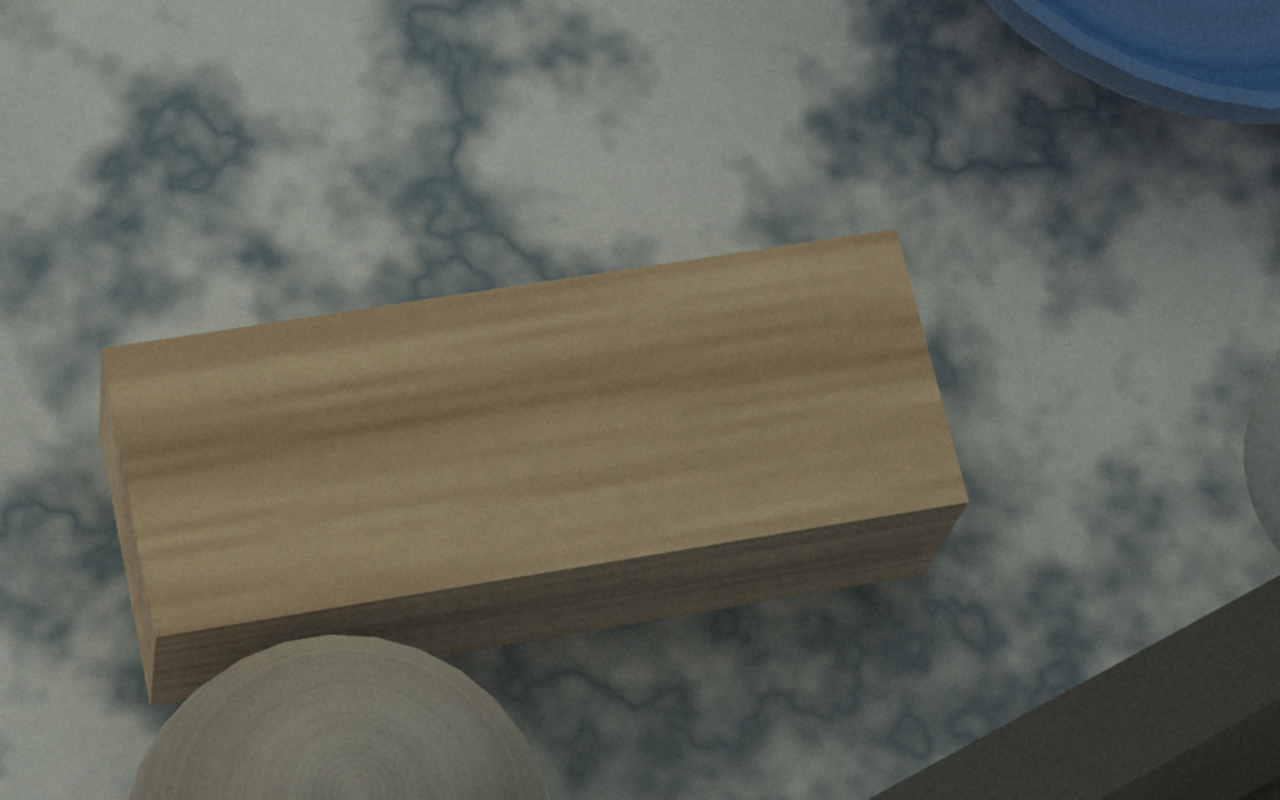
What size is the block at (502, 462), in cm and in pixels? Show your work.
Actual size ~ 13.5 cm
Edges: (117, 528), (938, 389)
Apparent size = sqrt((938 - 117)**2 + (528 - 389)**2) = 833 px
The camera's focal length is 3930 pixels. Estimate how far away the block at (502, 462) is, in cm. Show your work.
Distance = focal length * actual size / apparent size = 3930 * 13.5 / 833 = 63.7 cm
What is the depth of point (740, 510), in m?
0.632
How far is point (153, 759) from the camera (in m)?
0.592
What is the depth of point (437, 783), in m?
0.577
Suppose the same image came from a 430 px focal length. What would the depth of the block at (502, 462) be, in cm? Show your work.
Distance = focal length * actual size / apparent size = 430 * 13.5 / 833 = 7.0 cm
